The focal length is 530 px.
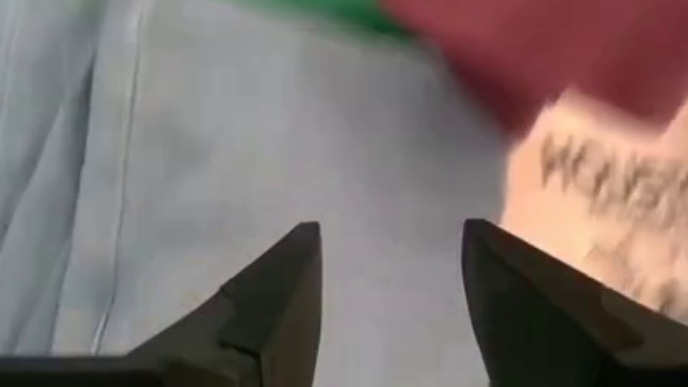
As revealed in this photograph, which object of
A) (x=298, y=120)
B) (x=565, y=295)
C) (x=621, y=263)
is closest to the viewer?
(x=565, y=295)

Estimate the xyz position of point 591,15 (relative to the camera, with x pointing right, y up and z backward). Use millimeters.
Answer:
(95, 68, -202)

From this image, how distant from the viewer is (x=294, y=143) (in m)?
0.26

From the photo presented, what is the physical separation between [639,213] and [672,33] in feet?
0.77

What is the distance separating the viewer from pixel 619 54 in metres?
0.20

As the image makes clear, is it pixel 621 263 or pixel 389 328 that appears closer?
pixel 389 328

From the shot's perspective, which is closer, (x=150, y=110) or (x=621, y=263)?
(x=150, y=110)

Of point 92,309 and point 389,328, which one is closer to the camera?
point 92,309

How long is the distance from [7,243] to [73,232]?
0.02m

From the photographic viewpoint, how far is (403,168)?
0.932ft

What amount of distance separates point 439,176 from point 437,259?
0.04 meters

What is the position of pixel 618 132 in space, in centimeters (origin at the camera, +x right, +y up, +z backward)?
(20.6, 4.6, -40.2)

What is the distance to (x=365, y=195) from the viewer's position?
0.897 ft

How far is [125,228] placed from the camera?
0.21 m

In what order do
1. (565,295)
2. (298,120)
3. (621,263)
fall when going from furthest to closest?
(621,263)
(298,120)
(565,295)

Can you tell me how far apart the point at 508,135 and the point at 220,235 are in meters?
0.17

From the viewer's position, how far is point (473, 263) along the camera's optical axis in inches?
3.92

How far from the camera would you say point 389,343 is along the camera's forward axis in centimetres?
27.0

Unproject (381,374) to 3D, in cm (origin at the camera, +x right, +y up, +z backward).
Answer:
(1.8, -8.8, -26.4)

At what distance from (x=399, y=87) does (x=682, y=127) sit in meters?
0.28

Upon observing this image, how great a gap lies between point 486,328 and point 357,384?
17.7cm

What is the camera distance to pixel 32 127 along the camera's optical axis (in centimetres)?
21.5

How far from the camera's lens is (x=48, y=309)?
0.643ft
